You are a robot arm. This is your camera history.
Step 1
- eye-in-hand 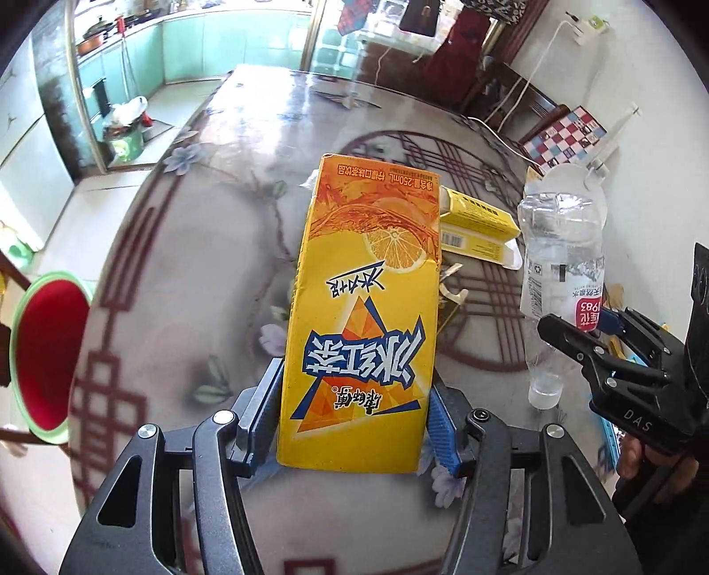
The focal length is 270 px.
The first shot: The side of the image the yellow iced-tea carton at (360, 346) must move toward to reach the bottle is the right.
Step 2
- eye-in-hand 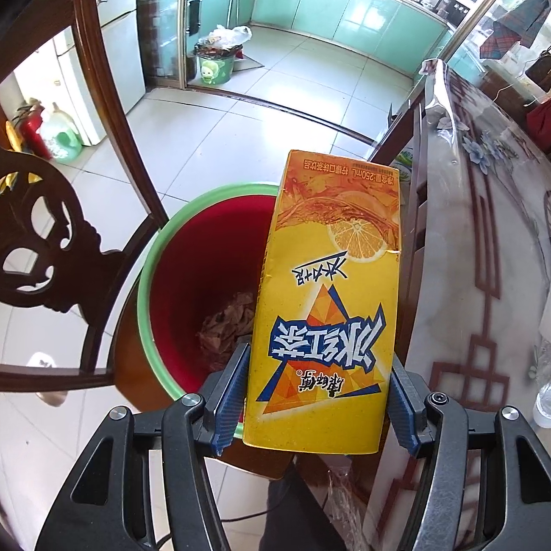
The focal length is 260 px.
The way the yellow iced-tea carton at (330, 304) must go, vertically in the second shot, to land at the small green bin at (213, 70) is up.
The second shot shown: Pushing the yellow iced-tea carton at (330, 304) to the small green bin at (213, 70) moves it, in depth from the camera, farther
